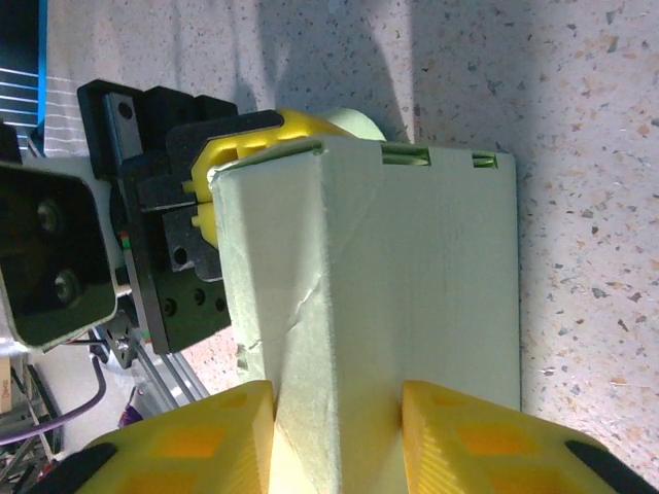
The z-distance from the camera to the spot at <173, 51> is 30 centimeters.
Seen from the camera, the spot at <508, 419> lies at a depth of 7 centimeters.
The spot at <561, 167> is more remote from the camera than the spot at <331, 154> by 6 centimeters.
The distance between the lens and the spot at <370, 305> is 9 centimeters.
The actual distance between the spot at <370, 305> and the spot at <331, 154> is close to 3 centimeters.
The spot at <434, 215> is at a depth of 10 centimeters.
